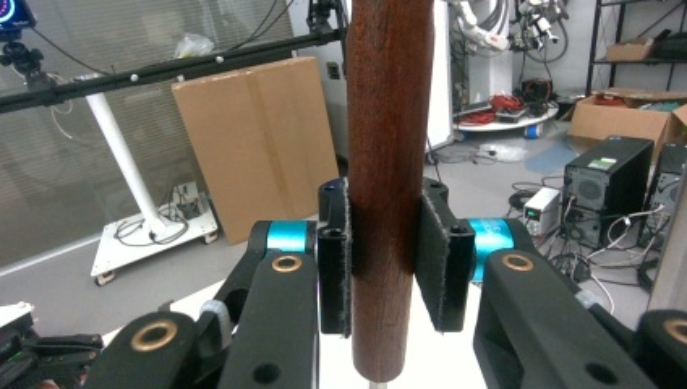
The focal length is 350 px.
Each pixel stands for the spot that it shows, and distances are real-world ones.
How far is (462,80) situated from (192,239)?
8.178 feet

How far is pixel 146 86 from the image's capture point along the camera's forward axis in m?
2.187

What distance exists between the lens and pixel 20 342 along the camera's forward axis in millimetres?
330

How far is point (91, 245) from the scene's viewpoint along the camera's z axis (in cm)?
232.1

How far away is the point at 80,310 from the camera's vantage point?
1.722 metres

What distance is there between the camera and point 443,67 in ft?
7.737

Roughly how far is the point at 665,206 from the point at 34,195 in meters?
3.185

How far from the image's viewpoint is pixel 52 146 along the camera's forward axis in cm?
209.3

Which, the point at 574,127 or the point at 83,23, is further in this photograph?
the point at 574,127

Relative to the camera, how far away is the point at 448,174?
7.975 ft

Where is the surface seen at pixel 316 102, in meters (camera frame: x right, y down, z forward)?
(-0.150, -0.514, 1.992)

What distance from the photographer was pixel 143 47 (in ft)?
7.120

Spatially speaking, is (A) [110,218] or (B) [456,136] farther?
(B) [456,136]

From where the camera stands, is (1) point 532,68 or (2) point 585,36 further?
(1) point 532,68

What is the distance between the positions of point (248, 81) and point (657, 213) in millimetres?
1859

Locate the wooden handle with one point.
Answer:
(389, 162)

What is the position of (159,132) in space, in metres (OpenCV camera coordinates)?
(-1.206, -0.406, 2.301)

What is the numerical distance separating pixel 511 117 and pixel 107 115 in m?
2.709
